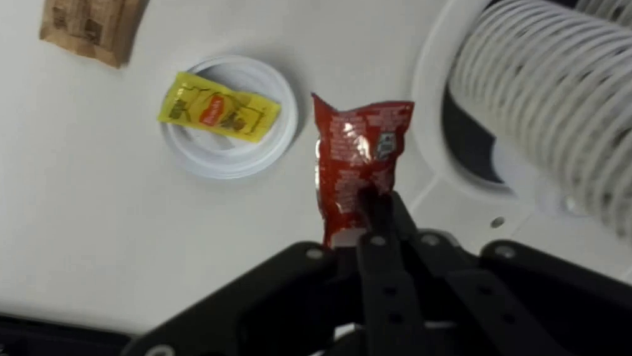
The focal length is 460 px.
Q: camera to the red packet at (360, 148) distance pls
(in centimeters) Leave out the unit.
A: 14.9
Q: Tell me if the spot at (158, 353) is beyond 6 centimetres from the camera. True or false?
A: True.
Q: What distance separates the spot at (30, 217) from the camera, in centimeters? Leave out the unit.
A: 33.9
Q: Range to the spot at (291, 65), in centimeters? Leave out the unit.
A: 32.3
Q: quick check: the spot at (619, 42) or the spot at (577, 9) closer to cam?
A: spot at (619, 42)
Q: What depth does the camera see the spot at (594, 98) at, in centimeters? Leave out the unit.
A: 22.6
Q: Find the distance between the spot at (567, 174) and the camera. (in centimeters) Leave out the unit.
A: 24.0
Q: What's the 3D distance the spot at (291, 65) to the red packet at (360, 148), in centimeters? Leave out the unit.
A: 19.0
